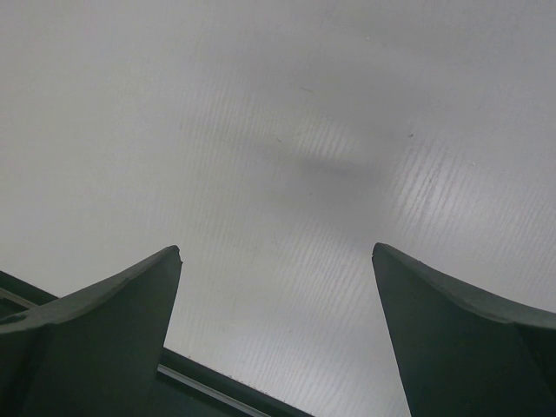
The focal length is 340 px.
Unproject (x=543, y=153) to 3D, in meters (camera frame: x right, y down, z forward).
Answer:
(0.180, -0.041, 0.229)

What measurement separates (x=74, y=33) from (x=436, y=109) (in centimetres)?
30.3

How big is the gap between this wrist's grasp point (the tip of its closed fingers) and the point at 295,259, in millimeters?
136

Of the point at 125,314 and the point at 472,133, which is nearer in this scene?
the point at 125,314

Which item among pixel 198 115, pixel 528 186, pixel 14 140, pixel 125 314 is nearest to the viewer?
pixel 125 314

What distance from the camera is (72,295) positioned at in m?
0.094

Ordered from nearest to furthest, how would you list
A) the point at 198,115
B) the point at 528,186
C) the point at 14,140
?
1. the point at 528,186
2. the point at 198,115
3. the point at 14,140

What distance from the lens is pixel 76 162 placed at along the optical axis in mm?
313

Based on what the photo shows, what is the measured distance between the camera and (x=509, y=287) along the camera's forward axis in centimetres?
25.0

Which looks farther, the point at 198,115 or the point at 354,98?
the point at 198,115

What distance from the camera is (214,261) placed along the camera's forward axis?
30.0 cm

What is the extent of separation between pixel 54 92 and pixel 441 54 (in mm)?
324

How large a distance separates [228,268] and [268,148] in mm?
110

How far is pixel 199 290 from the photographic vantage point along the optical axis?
1.015 ft

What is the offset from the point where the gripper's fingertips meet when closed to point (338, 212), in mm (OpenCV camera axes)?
(48, -18, 118)

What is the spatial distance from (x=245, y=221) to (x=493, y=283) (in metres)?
0.197

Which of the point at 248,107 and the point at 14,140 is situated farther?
the point at 14,140

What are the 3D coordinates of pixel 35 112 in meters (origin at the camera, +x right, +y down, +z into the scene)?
(-0.227, -0.094, 0.313)

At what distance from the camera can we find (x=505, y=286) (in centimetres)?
25.0

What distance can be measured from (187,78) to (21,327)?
24.7cm

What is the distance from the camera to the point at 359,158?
0.841 ft

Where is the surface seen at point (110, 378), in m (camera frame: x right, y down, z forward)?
(-0.044, 0.044, 0.089)

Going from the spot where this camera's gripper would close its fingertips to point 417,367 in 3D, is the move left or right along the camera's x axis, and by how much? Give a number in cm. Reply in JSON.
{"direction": "right", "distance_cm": 4.5}

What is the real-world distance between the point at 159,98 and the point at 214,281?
164mm

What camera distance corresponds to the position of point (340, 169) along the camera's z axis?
0.261 m

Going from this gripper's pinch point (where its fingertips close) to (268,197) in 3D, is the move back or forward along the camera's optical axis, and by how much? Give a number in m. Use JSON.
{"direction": "forward", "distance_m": 0.128}

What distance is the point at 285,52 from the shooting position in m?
0.253
